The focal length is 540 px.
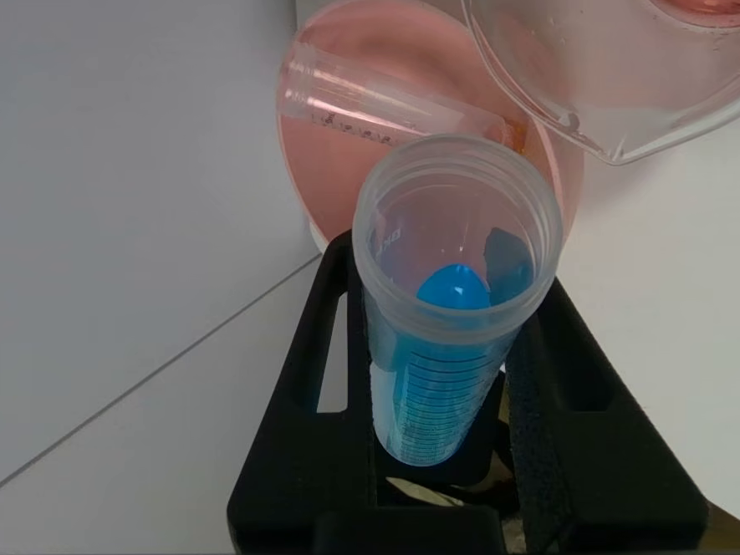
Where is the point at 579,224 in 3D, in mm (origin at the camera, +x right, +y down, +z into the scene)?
(111, -28, 282)

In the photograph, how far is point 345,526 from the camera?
63 mm

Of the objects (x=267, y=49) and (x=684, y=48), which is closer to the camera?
(x=684, y=48)

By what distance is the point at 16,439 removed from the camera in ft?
1.022

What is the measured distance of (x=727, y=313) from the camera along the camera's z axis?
0.253 metres

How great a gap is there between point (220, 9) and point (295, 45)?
0.296ft

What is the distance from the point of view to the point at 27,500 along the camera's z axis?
33.9cm

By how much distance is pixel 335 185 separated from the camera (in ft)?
0.967

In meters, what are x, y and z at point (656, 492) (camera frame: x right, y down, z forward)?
(0.035, 0.026, 0.065)

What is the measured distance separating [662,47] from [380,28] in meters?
0.117

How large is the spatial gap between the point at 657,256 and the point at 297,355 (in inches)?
9.08

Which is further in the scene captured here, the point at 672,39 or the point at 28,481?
the point at 28,481

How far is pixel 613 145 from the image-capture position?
13.8cm

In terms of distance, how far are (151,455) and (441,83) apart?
341mm

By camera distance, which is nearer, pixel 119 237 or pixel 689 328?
pixel 689 328

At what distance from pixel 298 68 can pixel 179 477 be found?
14.47 inches

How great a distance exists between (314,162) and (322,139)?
0.013 metres

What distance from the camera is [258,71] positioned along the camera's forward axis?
0.323 metres

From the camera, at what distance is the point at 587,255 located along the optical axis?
0.289 m

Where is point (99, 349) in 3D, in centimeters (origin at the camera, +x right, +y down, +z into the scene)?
(-16.2, 4.3, 32.8)

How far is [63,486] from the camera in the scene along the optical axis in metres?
0.357

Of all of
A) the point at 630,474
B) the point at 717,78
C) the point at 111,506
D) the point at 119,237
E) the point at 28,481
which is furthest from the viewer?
the point at 111,506

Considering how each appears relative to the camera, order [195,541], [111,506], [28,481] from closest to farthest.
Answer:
1. [28,481]
2. [111,506]
3. [195,541]
